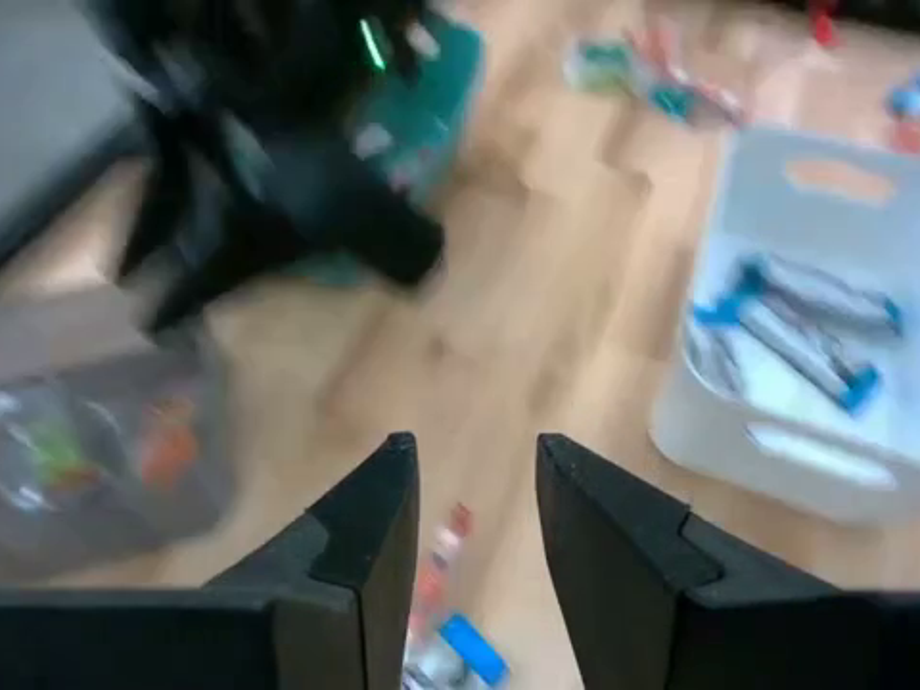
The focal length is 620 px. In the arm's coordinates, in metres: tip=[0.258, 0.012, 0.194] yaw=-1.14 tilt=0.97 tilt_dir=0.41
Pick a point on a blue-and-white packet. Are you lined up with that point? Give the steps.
Blue-and-white packet: at (457, 643)
Where the gripper would land if it went straight down: (434, 654)
Error right in the picture: about 0.010 m
Error up in the picture: about 0.004 m
Picture right, in the arm's axes = (cos(yaw), sin(yaw)) = (cos(-1.14), sin(-1.14)) = (0.418, -0.909)
Picture up, in the arm's axes = (-sin(yaw), cos(yaw)) = (0.909, 0.418)
Move = error right * picture right + error up * picture up = 0.010 * (0.418, -0.909) + 0.004 * (0.909, 0.418) = (0.008, -0.007) m
Target = tip + move = (0.258, 0.012) + (0.008, -0.007) = (0.266, 0.005) m
Distance to move = sqrt(0.008^2 + (-0.007)^2) = 0.011 m
Lined up (within 0.02 m)? 0.011 < 0.02, so yes
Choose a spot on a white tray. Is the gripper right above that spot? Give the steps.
White tray: at (878, 460)
Where the gripper would land if it went straight down: (434, 654)
Error right in the picture: about 0.176 m
Error up in the picture: about 0.059 m
Picture right, in the arm's axes = (cos(yaw), sin(yaw)) = (cos(-1.14), sin(-1.14)) = (0.418, -0.909)
Picture up, in the arm's axes = (-sin(yaw), cos(yaw)) = (0.909, 0.418)
Move = error right * picture right + error up * picture up = 0.176 * (0.418, -0.909) + 0.059 * (0.909, 0.418) = (0.127, -0.135) m
Target = tip + move = (0.258, 0.012) + (0.127, -0.135) = (0.385, -0.123) m
Distance to move = sqrt(0.127^2 + (-0.135)^2) = 0.185 m
Lined up (within 0.02 m)? 0.185 >= 0.02, so no
